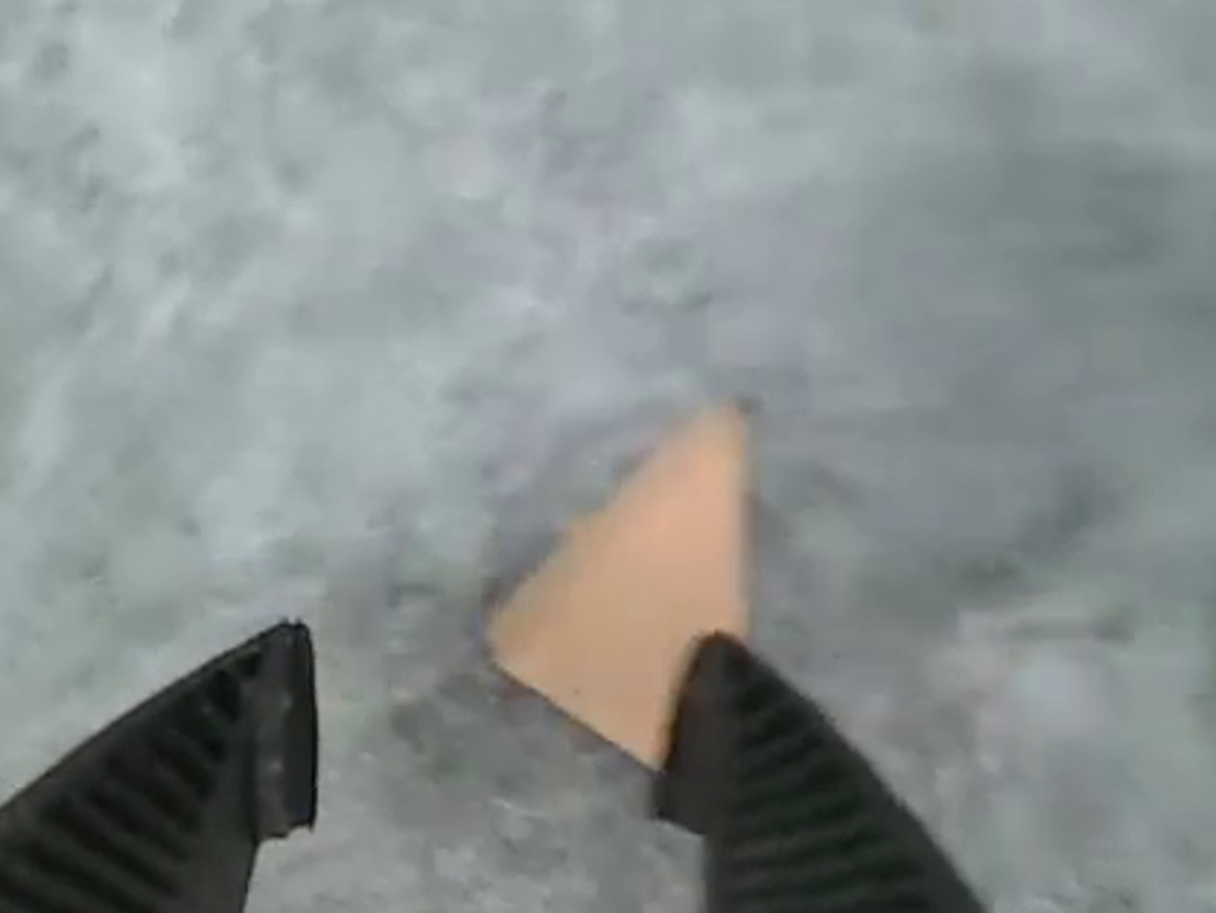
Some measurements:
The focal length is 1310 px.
A grasp on the pale orange triangle requires a jaw opening of about 2.2 cm.
Physically, the pale orange triangle is about 3.5 cm in length.
